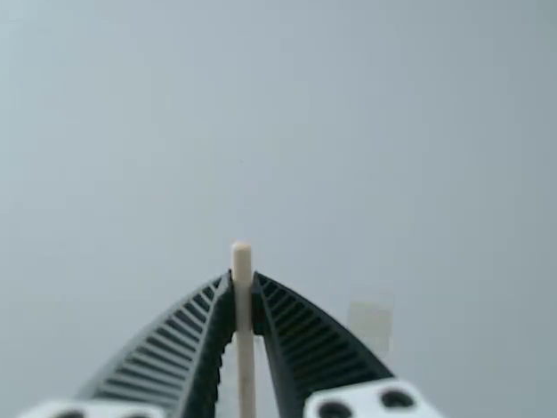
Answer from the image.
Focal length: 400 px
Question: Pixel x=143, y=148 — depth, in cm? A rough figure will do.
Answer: 46 cm

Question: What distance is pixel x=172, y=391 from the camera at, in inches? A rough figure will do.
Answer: 3 in

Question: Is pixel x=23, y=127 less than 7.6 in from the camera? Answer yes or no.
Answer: no

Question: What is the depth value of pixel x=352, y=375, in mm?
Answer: 82 mm

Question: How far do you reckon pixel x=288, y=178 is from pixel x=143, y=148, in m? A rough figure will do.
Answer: 0.17 m

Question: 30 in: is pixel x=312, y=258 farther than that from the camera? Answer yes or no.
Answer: no

